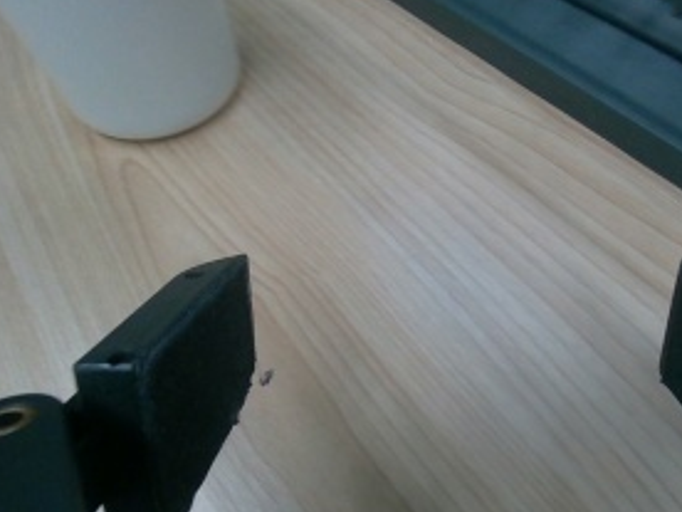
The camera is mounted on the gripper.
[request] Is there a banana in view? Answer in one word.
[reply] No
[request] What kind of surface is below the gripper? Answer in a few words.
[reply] A light wood-grain surface
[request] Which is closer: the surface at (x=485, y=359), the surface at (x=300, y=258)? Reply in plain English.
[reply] It's the surface at (x=485, y=359).
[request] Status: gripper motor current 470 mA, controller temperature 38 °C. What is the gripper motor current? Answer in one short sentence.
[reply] The gripper motor current is 470 mA.
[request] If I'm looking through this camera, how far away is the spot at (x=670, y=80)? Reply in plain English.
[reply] It's about 169 mm away.
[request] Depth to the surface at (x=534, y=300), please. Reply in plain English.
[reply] I'd estimate 153 mm.
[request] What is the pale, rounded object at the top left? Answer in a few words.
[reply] A white cup or similar vessel
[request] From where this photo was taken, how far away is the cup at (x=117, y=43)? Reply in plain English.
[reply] 173 mm or so.
